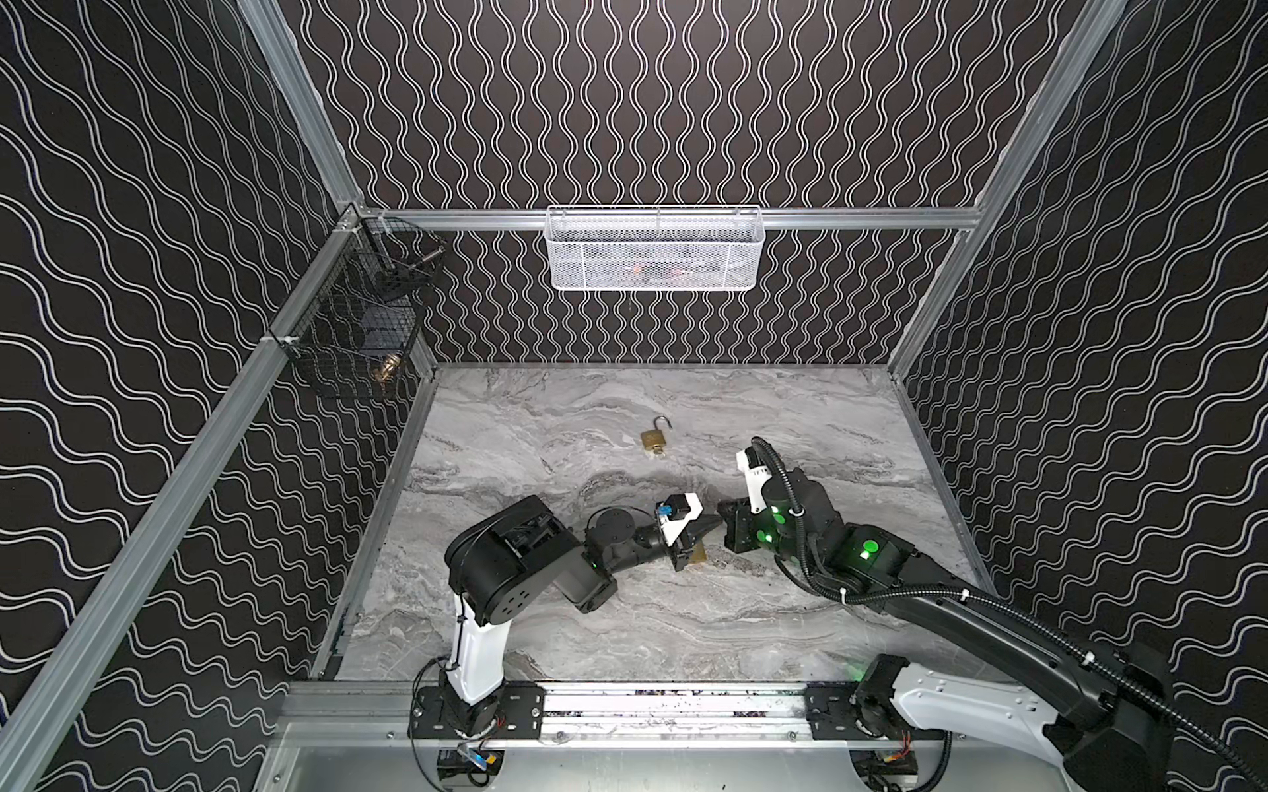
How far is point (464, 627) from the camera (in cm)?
55.7
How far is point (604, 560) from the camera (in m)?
0.713
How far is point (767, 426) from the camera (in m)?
1.118
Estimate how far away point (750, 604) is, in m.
0.869
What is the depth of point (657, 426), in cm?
111.0
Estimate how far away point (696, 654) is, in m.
0.818
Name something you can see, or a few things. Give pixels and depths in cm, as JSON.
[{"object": "aluminium base rail", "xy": [580, 721], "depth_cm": 76.0}]
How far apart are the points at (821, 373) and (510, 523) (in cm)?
92.2
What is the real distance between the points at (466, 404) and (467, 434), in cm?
8.7
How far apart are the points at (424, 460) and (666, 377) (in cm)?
58.1
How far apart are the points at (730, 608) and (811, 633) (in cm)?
13.9
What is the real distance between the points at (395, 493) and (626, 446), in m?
0.493
